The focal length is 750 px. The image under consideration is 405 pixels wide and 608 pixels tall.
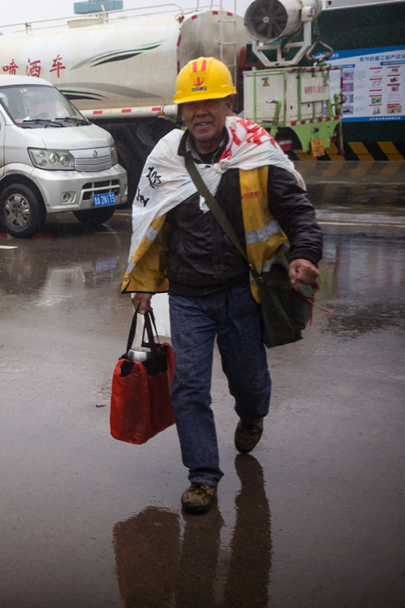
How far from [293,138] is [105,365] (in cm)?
843

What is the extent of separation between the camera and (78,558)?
9.48 feet

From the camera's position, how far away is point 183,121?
329 cm

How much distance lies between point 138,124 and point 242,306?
32.6ft

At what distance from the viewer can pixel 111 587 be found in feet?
8.90

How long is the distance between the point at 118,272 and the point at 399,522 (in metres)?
5.13

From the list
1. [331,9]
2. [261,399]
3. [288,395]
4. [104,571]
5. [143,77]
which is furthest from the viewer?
[331,9]

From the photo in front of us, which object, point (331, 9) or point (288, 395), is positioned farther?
point (331, 9)

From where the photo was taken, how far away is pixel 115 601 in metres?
2.63

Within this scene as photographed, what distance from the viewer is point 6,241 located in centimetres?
995

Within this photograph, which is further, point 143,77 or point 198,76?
point 143,77

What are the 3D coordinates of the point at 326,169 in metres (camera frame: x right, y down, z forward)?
(2.73, -2.99, 16.66)

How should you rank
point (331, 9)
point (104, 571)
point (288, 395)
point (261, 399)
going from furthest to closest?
point (331, 9) → point (288, 395) → point (261, 399) → point (104, 571)

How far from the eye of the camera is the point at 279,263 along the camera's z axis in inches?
127

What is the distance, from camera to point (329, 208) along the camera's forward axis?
11.2 metres

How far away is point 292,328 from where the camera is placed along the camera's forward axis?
10.7 feet

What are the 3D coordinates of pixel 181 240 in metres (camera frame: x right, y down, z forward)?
(-0.09, -0.28, 3.31)

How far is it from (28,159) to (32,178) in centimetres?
26

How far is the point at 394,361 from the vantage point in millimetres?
4977

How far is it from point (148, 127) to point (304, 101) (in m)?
2.64

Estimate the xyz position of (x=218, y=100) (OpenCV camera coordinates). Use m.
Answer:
(0.07, -0.86, 3.18)

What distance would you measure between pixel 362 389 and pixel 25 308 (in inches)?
128
